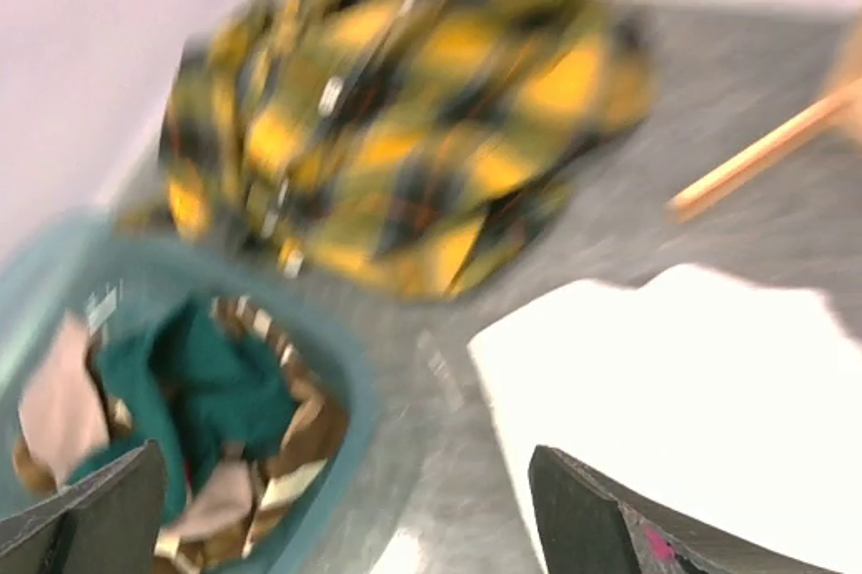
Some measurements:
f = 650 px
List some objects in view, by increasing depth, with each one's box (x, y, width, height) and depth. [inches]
beige cloth: [155, 459, 100, 98]; 17.9 in
dark green cloth: [72, 298, 224, 224]; 17.9 in
beige cloth: [18, 313, 92, 173]; 19.4 in

